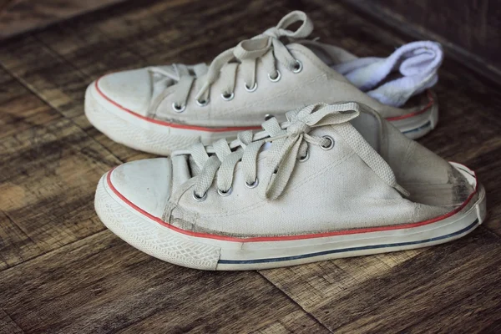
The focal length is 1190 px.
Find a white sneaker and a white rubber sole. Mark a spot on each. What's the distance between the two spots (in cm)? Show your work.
White sneaker: pixel (292, 196), depth ≈ 80.5 cm
White rubber sole: pixel (272, 246), depth ≈ 80.9 cm
Difference across the image ≈ 3.7 cm
Depth difference = 80.9 − 80.5 = 0.4 cm
Straight-line distance = √(difference across the image² + depth difference²) = √(3.7² + 0.4²) = 3.7 cm
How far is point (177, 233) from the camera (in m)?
0.81
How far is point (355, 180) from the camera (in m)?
0.80
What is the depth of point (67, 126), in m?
0.99
